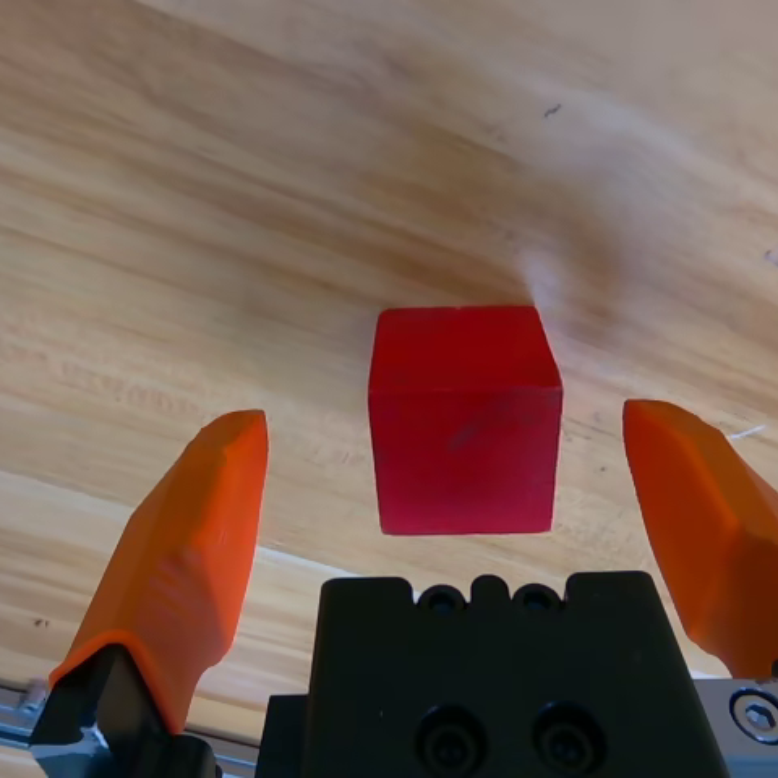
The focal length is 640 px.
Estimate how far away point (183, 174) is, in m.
0.147
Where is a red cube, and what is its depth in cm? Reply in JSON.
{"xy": [464, 420], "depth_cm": 13.1}
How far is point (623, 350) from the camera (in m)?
0.168
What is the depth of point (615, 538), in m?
0.203
